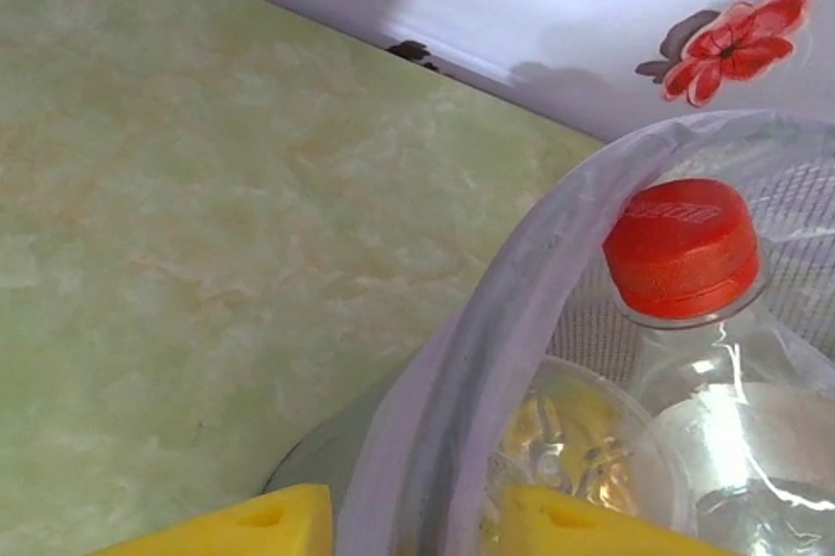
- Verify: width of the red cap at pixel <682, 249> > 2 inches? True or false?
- false
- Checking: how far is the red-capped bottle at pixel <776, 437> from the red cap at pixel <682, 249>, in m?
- 0.05 meters
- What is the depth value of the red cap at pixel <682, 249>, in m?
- 0.13 meters
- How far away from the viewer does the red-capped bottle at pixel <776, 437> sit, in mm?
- 147 millimeters
